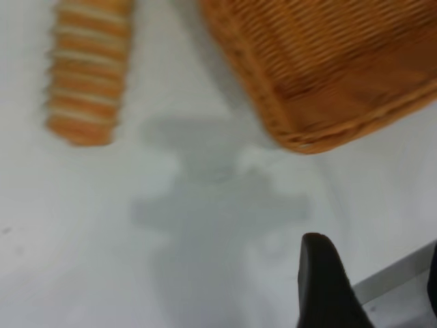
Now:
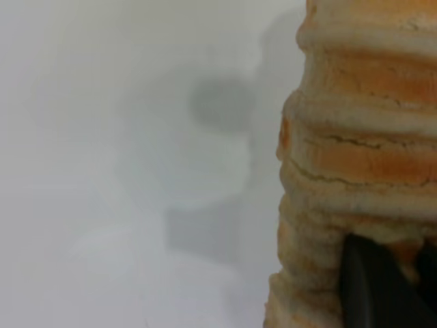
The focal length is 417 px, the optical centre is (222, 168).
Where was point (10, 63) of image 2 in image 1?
out of view
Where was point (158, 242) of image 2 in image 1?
out of view
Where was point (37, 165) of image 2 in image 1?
out of view
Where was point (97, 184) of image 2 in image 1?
out of view
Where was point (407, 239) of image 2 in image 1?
moved
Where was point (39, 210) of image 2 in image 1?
out of view
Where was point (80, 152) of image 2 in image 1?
out of view
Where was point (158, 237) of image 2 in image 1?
out of view
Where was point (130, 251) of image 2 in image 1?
out of view
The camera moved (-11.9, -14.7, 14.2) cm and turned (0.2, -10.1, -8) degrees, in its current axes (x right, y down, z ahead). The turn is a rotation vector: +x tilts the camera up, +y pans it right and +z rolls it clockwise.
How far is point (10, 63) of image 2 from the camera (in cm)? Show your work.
In image 1: out of view, so can't triangulate
Depth: about 26.4 cm
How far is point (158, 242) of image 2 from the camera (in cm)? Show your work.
In image 1: out of view, so can't triangulate
Depth: about 26.2 cm
